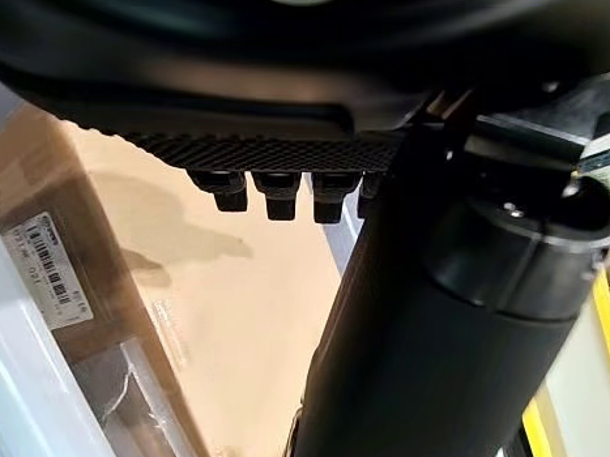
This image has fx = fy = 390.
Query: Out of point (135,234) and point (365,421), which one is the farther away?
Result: Point (135,234) is more distant.
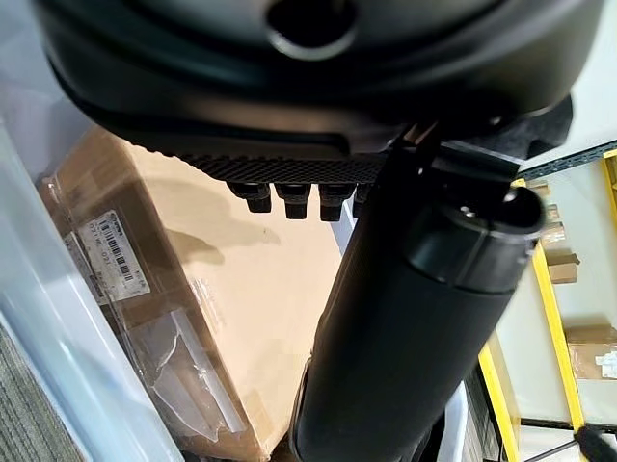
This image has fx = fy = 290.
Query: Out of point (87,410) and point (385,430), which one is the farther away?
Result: Point (87,410) is more distant.
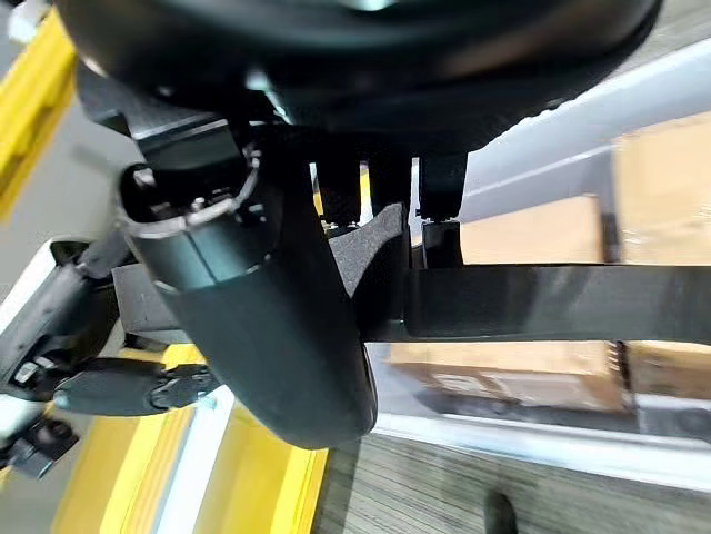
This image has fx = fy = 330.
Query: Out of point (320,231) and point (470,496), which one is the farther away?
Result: Point (470,496) is more distant.
